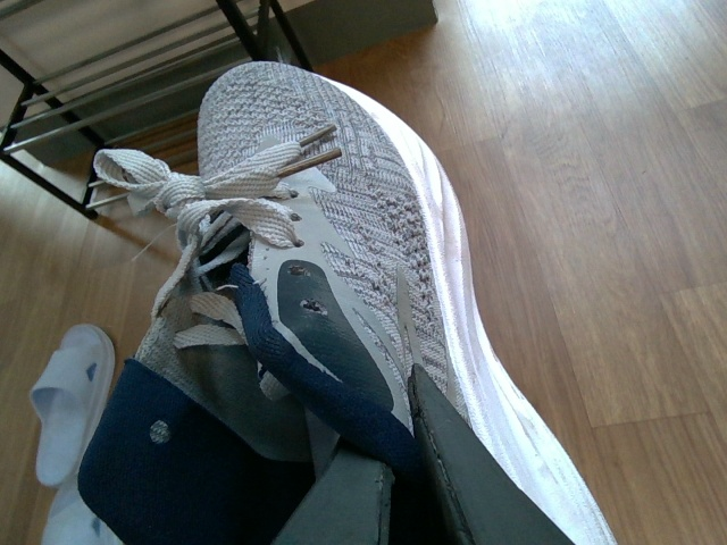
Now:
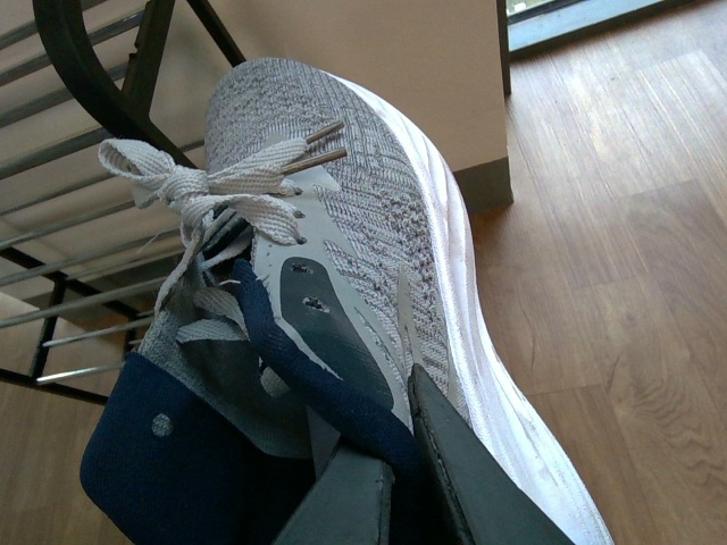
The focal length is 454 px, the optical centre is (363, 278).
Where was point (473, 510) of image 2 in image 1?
on the gripper
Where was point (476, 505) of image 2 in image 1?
on the gripper
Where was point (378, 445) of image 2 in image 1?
on the gripper
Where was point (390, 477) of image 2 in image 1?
on the gripper
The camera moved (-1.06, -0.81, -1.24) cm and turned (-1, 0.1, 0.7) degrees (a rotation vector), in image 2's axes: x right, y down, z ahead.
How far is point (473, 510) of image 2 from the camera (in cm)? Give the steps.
Match in image 1: it moves with the camera, so can't triangulate
Depth by eye ≈ 6.0 cm
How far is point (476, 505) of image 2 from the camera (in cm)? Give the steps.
Match in image 1: it moves with the camera, so can't triangulate
Depth by eye ≈ 6.1 cm
